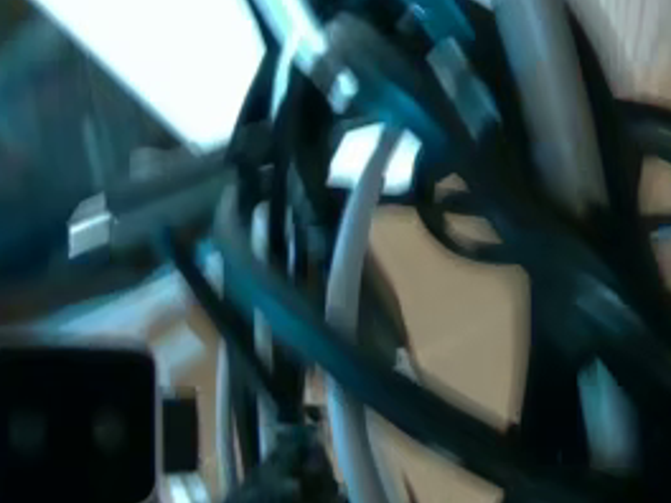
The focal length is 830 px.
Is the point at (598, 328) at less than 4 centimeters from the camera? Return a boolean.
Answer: false
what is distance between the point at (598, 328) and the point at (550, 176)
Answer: 2.0 centimeters
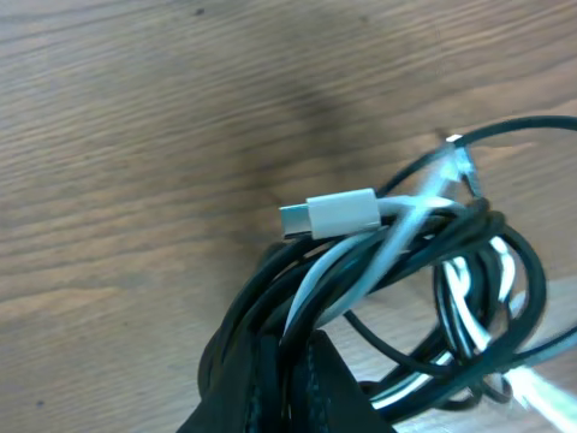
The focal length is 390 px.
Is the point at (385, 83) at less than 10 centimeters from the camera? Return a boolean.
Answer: false
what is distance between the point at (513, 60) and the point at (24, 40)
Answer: 35.3 centimeters
